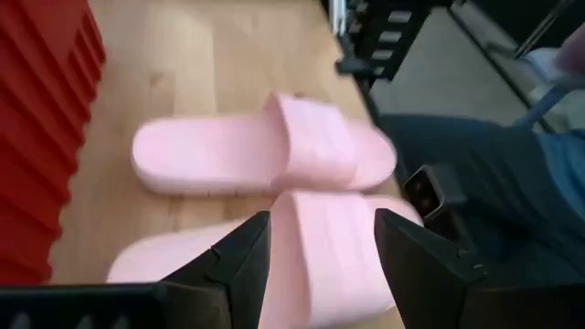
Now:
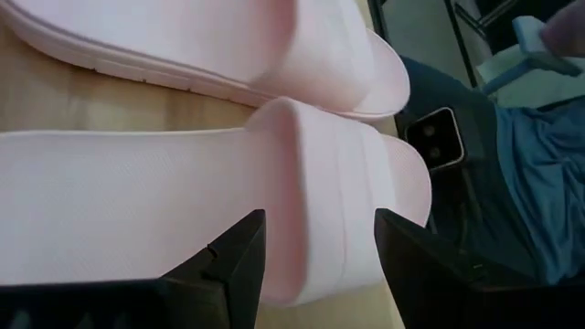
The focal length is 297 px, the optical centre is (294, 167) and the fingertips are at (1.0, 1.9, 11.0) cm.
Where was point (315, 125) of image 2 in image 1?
[310, 206]
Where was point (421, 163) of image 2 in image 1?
[412, 213]
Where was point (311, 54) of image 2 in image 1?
[304, 155]
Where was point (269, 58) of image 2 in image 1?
[278, 164]
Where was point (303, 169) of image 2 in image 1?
[303, 235]
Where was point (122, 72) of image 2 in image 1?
[196, 193]
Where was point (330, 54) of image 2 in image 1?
[318, 152]
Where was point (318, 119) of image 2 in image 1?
[312, 201]
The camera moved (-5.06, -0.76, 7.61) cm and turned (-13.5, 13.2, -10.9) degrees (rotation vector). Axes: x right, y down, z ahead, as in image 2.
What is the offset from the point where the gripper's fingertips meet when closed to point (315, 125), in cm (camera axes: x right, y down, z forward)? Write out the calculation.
Same point in image 1: (310, 206)
Lens distortion: small
Without the rotation = (310, 206) rotated by (13.5, -13.2, 10.9) degrees = (240, 132)
Parallax in x = 240 - 315 = -75 px
Pixels from centre = 240 - 294 = -54 px
Depth = (focal length × move right - pixels from centre × move ahead) / parallax = (297 × (-5.06) - (-54) × 7.61) / (-75) = (-1502.82 - (-410.94)) / (-75) = -1091.88 / (-75) = 14.6 cm
Right of the camera = (x - centre x) × depth / focal length = (315 - 294) × 14.6 / 297 = 1.0 cm
Down from the camera = (y - centre y) × depth / focal length = (125 - 167) × 14.6 / 297 = -2.1 cm
From the fingertips = (right, down, depth) - fingertips = (1.0, -2.1, 14.6) - (1.0, 1.9, 11.0) = (0.0, -4.0, 3.6) cm
Between the fingers? no
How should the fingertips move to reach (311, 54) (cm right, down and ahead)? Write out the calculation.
Same point in image 1: (304, 155)
Lens distortion: small
Without the rotation = (304, 155) rotated by (13.5, -13.2, 10.9) degrees = (243, 78)
Parallax in x = 243 - 311 = -68 px
Pixels from centre = 243 - 294 = -51 px
Depth = (focal length × move right - pixels from centre × move ahead) / parallax = (297 × (-5.06) - (-51) × 7.61) / (-68) = (-1502.82 - (-388.11)) / (-68) = -1114.71 / (-68) = 16.4 cm
Right of the camera = (x - centre x) × depth / focal length = (311 - 294) × 16.4 / 297 = 0.9 cm
Down from the camera = (y - centre y) × depth / focal length = (54 - 167) × 16.4 / 297 = -6.2 cm
From the fingertips = (right, down, depth) - fingertips = (0.9, -6.2, 16.4) - (1.0, 1.9, 11.0) = (-0.1, -8.1, 5.4) cm
Between the fingers? no
